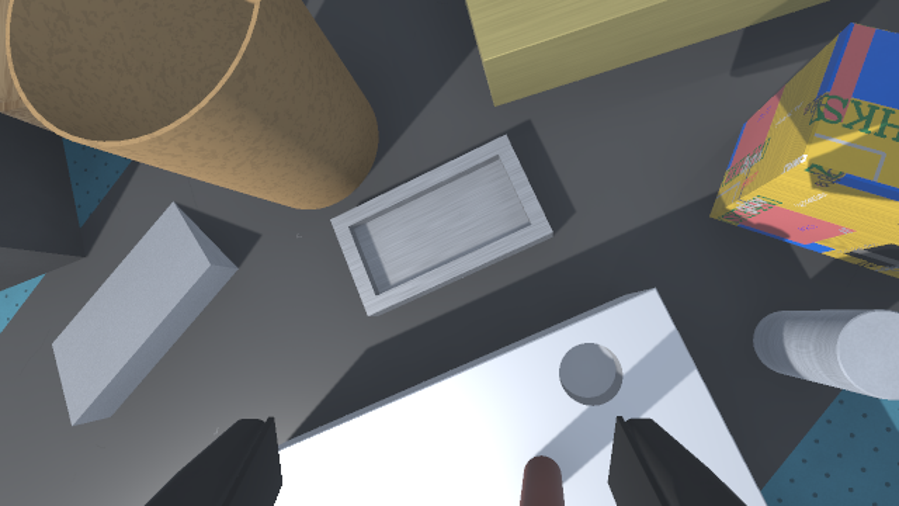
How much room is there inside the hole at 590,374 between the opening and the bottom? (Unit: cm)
1.8
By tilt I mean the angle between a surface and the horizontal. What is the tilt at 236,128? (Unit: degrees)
87
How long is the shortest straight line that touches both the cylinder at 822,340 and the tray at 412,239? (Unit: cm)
10.1
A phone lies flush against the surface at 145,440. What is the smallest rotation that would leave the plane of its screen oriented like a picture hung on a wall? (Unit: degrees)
90
